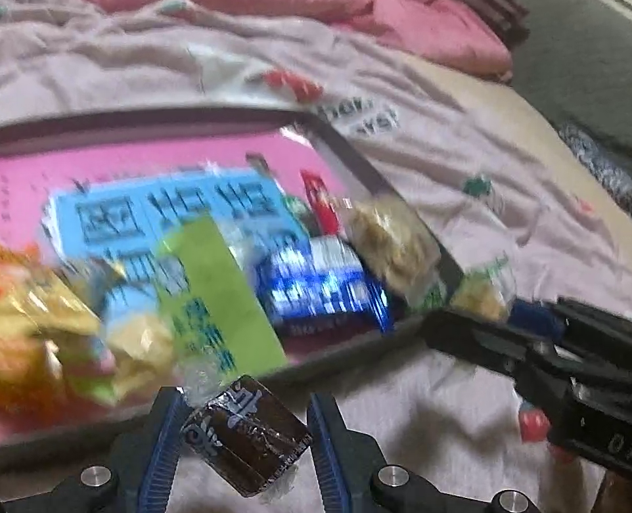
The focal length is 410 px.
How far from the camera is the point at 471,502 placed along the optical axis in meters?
0.07

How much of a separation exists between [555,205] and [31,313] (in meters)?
0.59

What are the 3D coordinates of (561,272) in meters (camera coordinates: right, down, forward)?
(0.266, 0.010, 0.379)

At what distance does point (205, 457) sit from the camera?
99 millimetres

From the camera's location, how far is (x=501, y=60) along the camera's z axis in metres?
1.26

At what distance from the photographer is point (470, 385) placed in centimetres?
24.3

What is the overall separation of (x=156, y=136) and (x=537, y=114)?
140.1 centimetres

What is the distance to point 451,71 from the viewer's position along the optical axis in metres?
1.05

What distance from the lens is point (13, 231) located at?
19.0 cm

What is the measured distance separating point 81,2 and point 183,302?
56.1cm

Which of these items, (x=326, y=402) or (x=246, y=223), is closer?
(x=326, y=402)

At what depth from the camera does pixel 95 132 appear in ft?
0.86

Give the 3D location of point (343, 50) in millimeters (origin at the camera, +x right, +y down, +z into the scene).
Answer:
(55, -326, 588)

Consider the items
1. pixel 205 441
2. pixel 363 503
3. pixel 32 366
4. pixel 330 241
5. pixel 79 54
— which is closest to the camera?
pixel 363 503

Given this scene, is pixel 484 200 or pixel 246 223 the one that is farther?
pixel 484 200

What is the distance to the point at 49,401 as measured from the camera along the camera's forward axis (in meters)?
0.13

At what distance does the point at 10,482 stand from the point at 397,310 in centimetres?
20.9

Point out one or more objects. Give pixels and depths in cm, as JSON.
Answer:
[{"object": "brown candy", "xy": [246, 437], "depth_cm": 10.0}]
